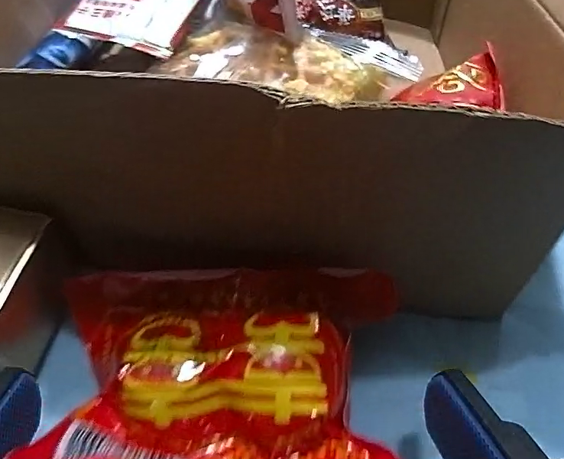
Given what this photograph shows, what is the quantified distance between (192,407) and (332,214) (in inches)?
2.30

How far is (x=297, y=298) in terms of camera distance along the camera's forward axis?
0.13 metres

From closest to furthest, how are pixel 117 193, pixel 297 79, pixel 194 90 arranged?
pixel 194 90, pixel 117 193, pixel 297 79

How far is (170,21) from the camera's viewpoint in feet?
0.64

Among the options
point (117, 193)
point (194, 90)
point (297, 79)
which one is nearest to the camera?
point (194, 90)

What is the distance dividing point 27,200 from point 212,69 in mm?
91

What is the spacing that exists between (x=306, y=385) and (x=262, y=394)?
0.01m

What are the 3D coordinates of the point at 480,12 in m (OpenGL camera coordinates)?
(0.104, 0.110, -0.209)

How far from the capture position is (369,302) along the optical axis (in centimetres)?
13.5

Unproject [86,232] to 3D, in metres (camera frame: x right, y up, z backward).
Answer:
(-0.060, -0.001, -0.137)

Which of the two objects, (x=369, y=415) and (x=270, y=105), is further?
(x=369, y=415)

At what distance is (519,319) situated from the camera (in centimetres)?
16.0

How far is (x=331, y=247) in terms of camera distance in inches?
5.08

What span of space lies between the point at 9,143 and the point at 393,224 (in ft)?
0.34

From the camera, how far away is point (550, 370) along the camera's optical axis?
0.15 m

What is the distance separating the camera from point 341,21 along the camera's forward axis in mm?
236

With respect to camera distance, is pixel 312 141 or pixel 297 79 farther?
pixel 297 79

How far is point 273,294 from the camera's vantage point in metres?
0.13

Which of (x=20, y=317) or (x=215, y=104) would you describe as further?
(x=20, y=317)

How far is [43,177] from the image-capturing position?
11.9cm

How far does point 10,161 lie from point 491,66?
7.06 inches

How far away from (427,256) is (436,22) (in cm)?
22.5

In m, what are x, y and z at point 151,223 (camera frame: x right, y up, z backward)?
(-0.036, 0.002, -0.129)
